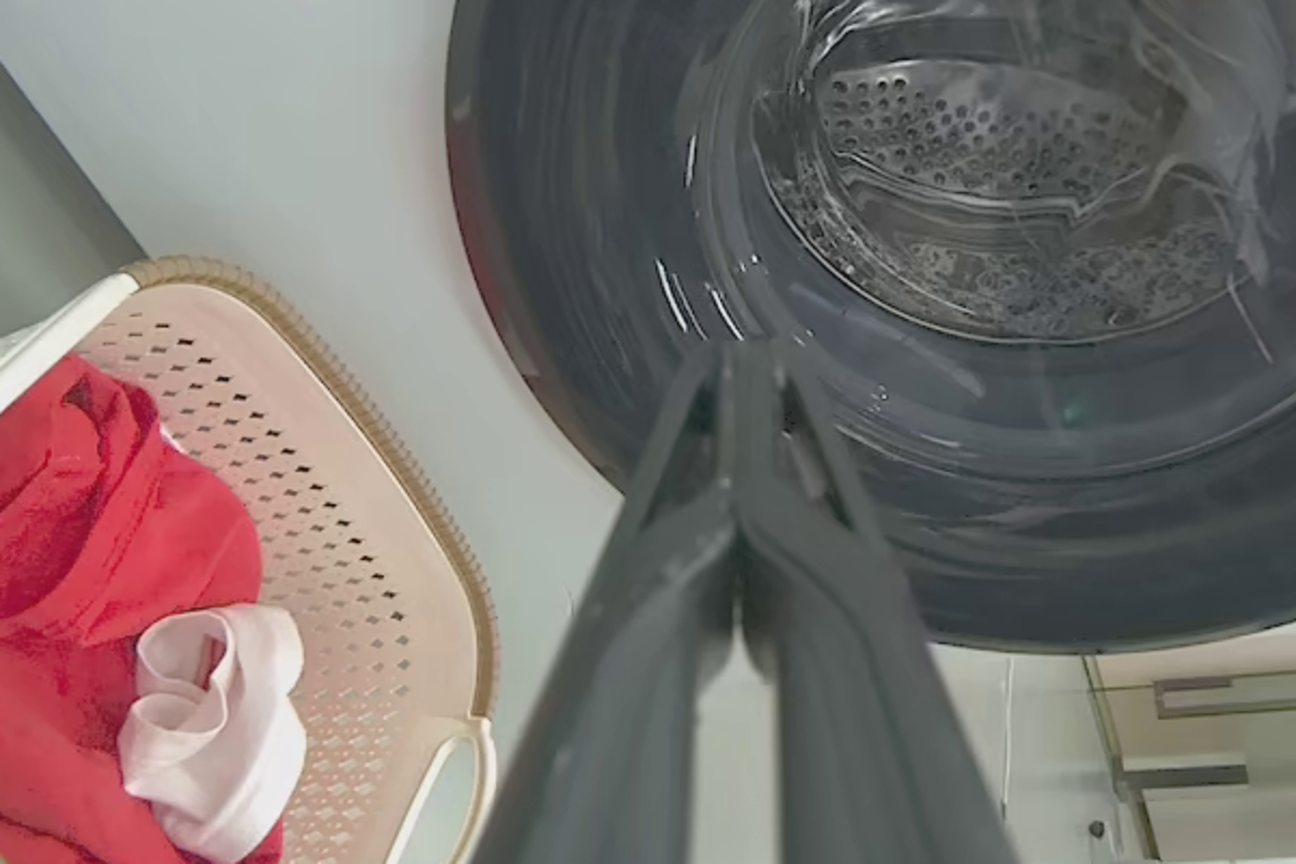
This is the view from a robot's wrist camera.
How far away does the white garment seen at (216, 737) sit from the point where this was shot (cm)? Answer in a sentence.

Relative to the camera, the white garment seen at (216, 737) sits at a depth of 47.2 cm.

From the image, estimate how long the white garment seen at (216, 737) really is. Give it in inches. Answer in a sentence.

The actual length of the white garment seen at (216, 737) is close to 4.4 in.

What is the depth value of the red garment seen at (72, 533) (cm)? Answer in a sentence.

The range from the camera to the red garment seen at (72, 533) is 44.8 cm.

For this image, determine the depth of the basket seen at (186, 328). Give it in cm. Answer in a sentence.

The estimated depth of the basket seen at (186, 328) from the camera is 47.5 cm.

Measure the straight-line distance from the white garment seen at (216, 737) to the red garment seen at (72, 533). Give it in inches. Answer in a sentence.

Measured point to point, the white garment seen at (216, 737) and the red garment seen at (72, 533) are 4.4 in apart.

